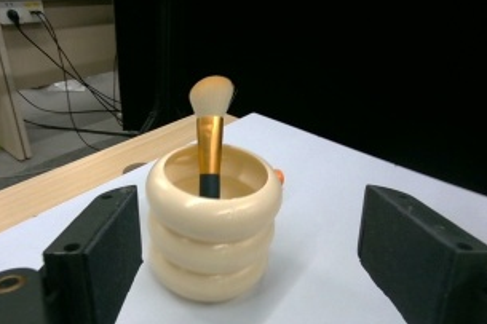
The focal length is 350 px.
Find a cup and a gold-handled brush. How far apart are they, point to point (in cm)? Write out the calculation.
Cup: pixel (209, 233), depth ≈ 23.5 cm
Gold-handled brush: pixel (209, 96), depth ≈ 27.5 cm
Difference across the image ≈ 10.3 cm
Depth difference = 27.5 - 23.5 = 4.0 cm
Straight-line distance = √(difference across the image² + depth difference²) = √(10.3² + 4.0²) = 11.0 cm
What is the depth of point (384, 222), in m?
0.092
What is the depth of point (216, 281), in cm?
26.3
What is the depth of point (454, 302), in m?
0.070
